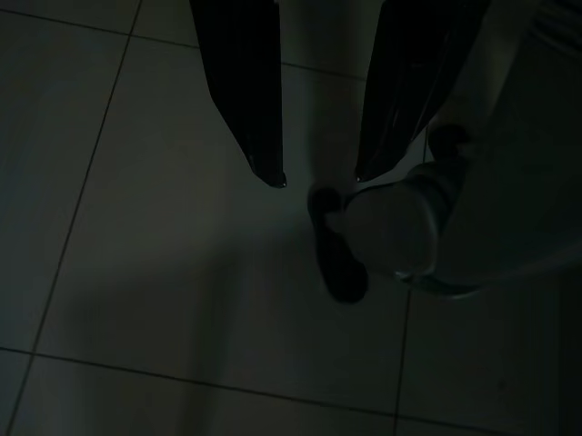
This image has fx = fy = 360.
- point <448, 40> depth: 64 mm
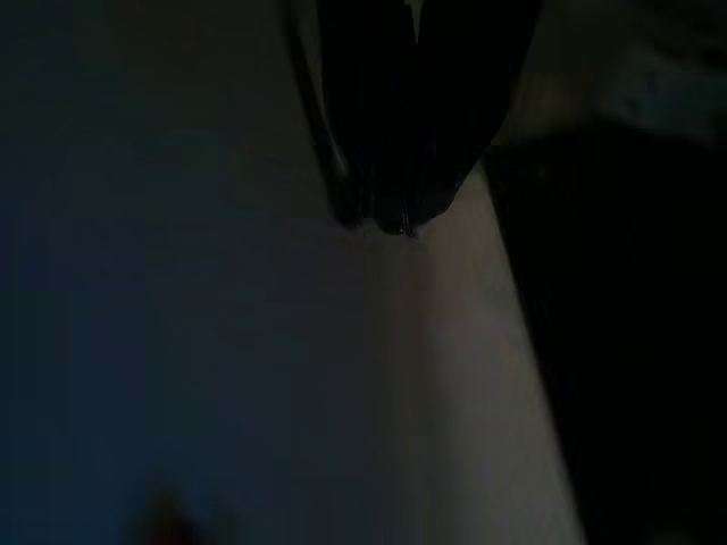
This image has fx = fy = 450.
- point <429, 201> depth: 87 mm
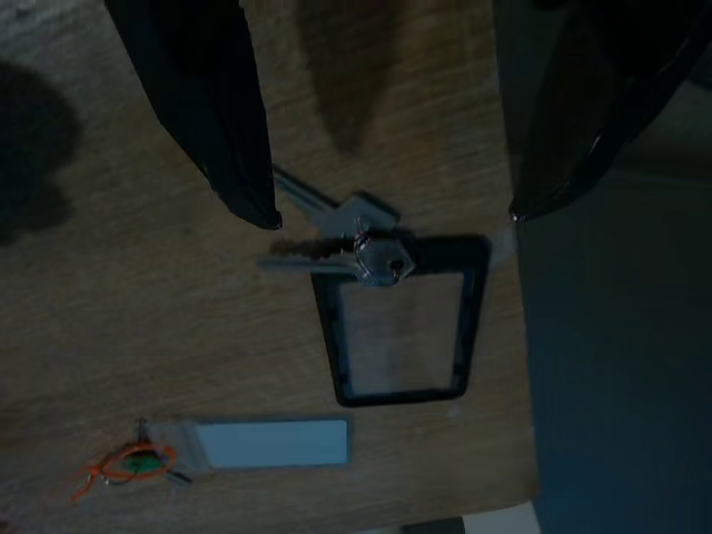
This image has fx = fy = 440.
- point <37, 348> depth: 196 mm
